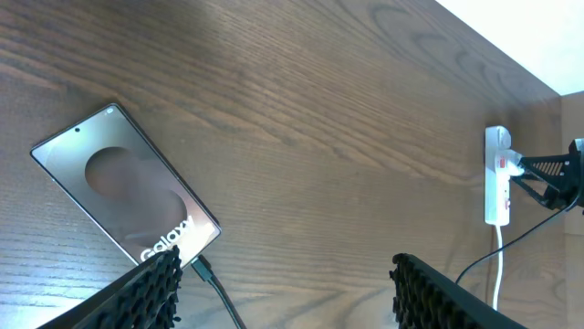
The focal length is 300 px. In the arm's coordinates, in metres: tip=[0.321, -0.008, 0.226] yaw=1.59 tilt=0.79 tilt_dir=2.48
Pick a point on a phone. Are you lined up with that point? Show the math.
Phone: at (100, 158)
Going straight down, the gripper lands at: (166, 223)
Error right in the image ≈ -0.059 m
Error up in the image ≈ 0.058 m
Image right, in the arm's axes = (cos(yaw), sin(yaw)) = (cos(1.59), sin(1.59)) = (-0.019, 1.000)
Image up, in the arm's axes = (-sin(yaw), cos(yaw)) = (-1.000, -0.019)
Move = error right × image right + error up × image up = -0.059 × (-0.019, 1.000) + 0.058 × (-1.000, -0.019) = (-0.057, -0.060) m
Target = tip + move = (0.321, -0.008) + (-0.057, -0.060) = (0.264, -0.068) m
Length of the move = √((-0.057)² + (-0.060)²) = 0.083 m
Lined up (within 0.02 m)? 0.083 ≥ 0.02, so no
